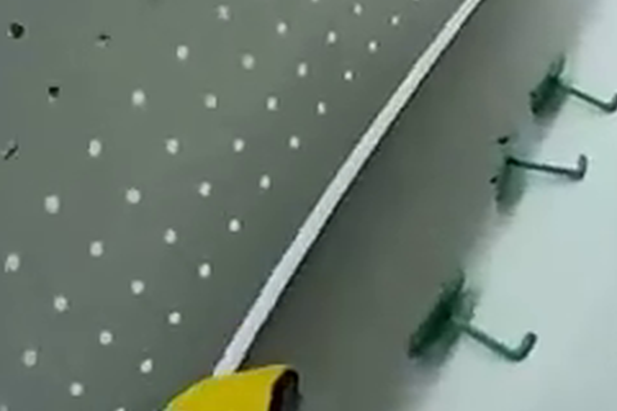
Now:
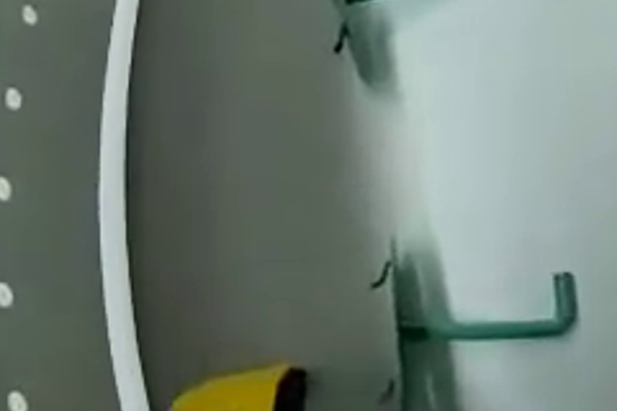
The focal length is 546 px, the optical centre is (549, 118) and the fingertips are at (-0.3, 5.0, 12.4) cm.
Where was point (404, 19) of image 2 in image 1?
[535, 185]
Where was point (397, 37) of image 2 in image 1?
[527, 192]
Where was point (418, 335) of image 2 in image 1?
[447, 318]
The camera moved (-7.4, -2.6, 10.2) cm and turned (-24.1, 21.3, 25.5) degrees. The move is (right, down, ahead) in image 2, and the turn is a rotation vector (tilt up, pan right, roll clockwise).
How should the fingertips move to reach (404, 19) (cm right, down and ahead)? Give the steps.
In image 1: (535, 185)
Lens distortion: small
Corrected for the turn = (535, 185) rotated by (24.1, -21.3, -25.5) degrees = (300, 1)
Disparity in x = 300 − 404 = -104 px
Pixels from centre = 300 − 549 = -249 px
Depth = (focal length × move right − pixels from centre × move ahead) ÷ disparity = (546 × (-7.4) − (-249) × 10.2) ÷ (-104) = (-4040.4 − (-2539.8)) ÷ (-104) = -1500.6 ÷ (-104) = 14.4 cm
Right of the camera ≈ -4.0 cm
Down from the camera ≈ -2.7 cm
Offset = (right, down, depth) − fingertips = (-4.0, -2.7, 14.4) − (-0.3, 5.0, 12.4) = (-3.7, -7.7, 2.0) cm
If I closed now, would that point be between the fingertips? no
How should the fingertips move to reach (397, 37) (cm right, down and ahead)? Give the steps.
In image 1: (527, 192)
Lens distortion: small
Corrected for the turn = (527, 192) rotated by (24.1, -21.3, -25.5) degrees = (295, 12)
Disparity in x = 295 − 397 = -102 px
Pixels from centre = 295 − 549 = -254 px
Depth = (focal length × move right − pixels from centre × move ahead) ÷ disparity = (546 × (-7.4) − (-254) × 10.2) ÷ (-102) = (-4040.4 − (-2590.8)) ÷ (-102) = -1449.6 ÷ (-102) = 14.2 cm
Right of the camera ≈ -4.1 cm
Down from the camera ≈ -2.2 cm
Offset = (right, down, depth) − fingertips = (-4.1, -2.2, 14.2) − (-0.3, 5.0, 12.4) = (-3.8, -7.2, 1.8) cm
If I closed now, would that point be between the fingertips? no
